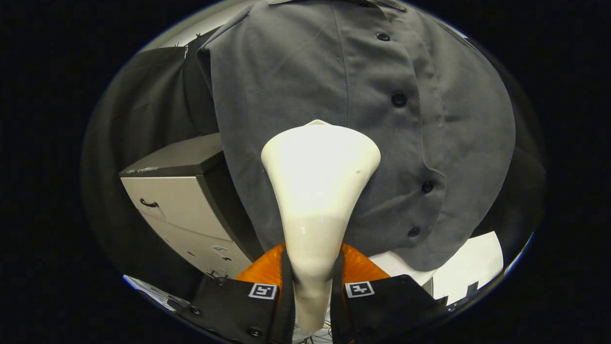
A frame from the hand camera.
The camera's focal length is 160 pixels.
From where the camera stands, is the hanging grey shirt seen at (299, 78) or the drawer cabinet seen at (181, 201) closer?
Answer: Should be the hanging grey shirt.
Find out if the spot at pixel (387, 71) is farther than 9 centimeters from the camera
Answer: Yes
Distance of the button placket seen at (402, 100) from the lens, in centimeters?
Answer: 11.8 centimeters or so.
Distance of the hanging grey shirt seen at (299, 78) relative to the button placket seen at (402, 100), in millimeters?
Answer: ~101 millimeters
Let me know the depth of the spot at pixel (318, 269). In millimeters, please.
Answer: About 92 millimeters.
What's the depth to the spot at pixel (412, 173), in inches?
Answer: 5.4 inches from the camera.
